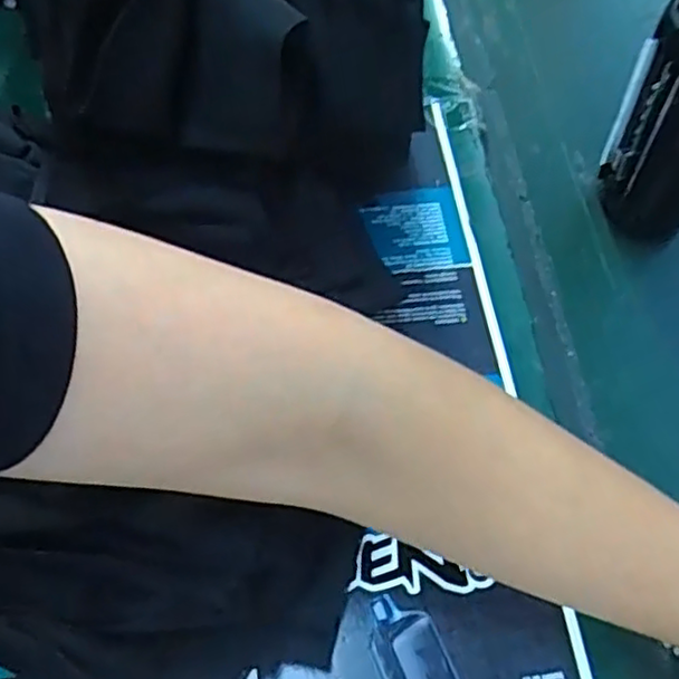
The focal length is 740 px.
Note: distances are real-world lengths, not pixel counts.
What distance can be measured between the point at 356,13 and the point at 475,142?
0.582 ft

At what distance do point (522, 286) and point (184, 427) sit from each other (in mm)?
267

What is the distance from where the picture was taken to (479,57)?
52.7 cm

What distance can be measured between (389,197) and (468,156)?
6.1 centimetres

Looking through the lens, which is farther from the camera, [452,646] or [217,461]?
[452,646]

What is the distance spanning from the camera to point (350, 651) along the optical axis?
1.073ft

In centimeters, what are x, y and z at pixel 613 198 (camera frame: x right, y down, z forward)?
(16.7, -8.6, 44.8)

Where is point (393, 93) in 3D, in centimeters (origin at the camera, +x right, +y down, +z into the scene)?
(2.5, -11.4, 34.4)

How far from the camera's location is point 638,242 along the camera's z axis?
45.5cm

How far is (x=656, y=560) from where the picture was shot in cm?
25.9

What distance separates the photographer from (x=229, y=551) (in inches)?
11.45

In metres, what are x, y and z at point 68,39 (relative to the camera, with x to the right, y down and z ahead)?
(-0.118, -0.130, 0.325)

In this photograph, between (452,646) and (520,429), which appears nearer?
(520,429)

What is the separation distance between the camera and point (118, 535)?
0.971ft

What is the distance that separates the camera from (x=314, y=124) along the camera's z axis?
34.8cm

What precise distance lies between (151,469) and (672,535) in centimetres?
18.1

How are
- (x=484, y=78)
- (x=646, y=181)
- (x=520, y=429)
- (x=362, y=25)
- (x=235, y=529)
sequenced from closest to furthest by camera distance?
(x=520, y=429), (x=235, y=529), (x=362, y=25), (x=646, y=181), (x=484, y=78)

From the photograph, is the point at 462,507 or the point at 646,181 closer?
the point at 462,507

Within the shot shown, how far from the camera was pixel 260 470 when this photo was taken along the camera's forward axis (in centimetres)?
24.0

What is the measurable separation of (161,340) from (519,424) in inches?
4.92

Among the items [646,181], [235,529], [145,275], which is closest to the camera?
[145,275]

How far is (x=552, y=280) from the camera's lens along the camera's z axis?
17.22 inches

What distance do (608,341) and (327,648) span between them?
228 mm
